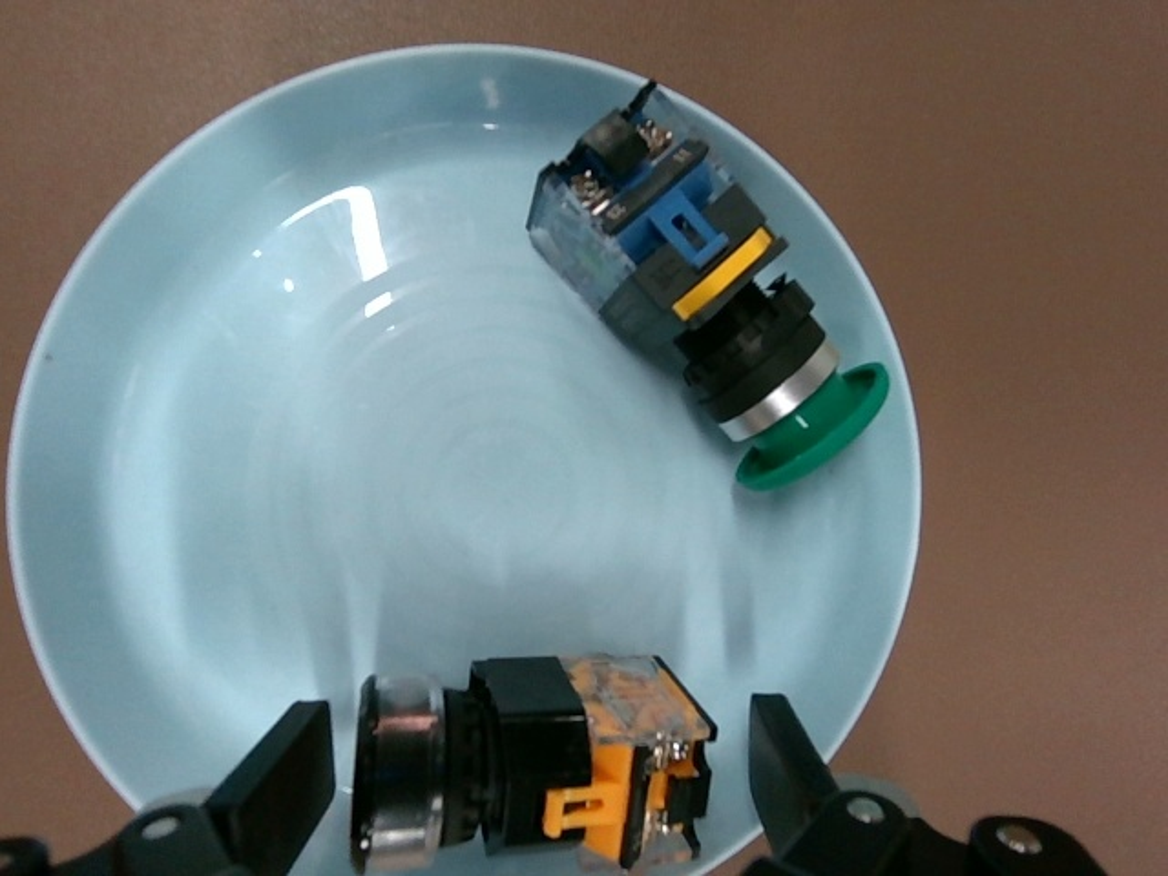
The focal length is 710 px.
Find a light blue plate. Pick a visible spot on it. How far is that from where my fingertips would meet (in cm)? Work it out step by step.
Where the fingertips would meet: at (545, 713), depth ~ 16.4 cm
Light blue plate: at (331, 442), depth ~ 15.8 cm
Forward = object depth - fingertip depth = 15.8 - 16.4 = -0.6 cm
Right of the fingertips ~ -4.7 cm
Down from the fingertips ~ -6.3 cm
Total distance = sqrt(forward**2 + right**2 + down**2) = sqrt((-0.6)**2 + (-4.7)**2 + (-6.3)**2) = 7.9 cm
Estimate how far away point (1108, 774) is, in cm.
18.7
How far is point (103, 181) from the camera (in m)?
0.153
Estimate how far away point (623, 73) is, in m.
0.145
